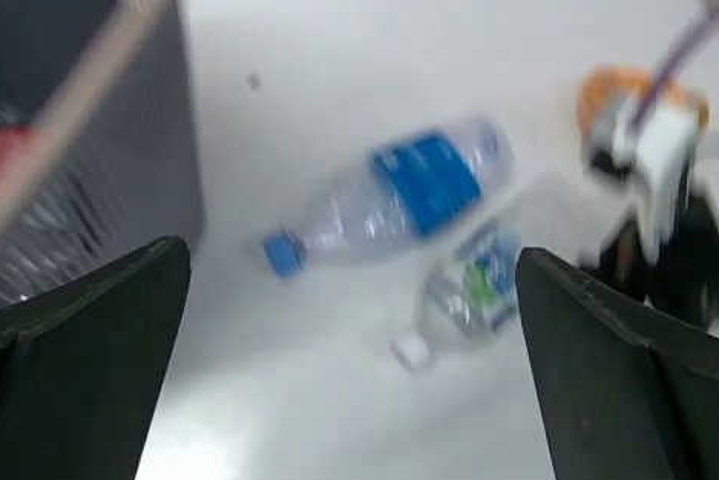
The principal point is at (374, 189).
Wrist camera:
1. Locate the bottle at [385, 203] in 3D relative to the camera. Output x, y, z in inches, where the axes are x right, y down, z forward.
[0.4, 0.4, 19.1]
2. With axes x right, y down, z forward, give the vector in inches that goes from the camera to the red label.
[-10.7, -1.3, 17.3]
